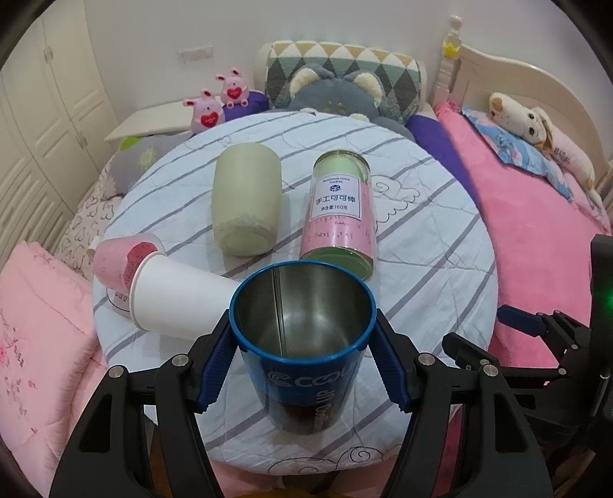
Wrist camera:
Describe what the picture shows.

A black gripper holds a metallic cup with a blue rim over a round, quilted white surface with several cups and a pink can on it, in a bedroom with pink bedding and plush toys.

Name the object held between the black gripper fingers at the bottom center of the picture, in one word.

Cup

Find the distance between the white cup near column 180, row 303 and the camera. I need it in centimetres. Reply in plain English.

15.2 cm or so.

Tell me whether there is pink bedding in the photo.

Yes, there is pink bedding in the photo.

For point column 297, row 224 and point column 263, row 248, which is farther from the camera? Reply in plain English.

It's point column 297, row 224.

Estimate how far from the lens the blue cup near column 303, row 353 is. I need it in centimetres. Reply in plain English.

13.1 cm or so.

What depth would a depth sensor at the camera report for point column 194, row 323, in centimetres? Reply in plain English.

It's about 15.4 cm away.

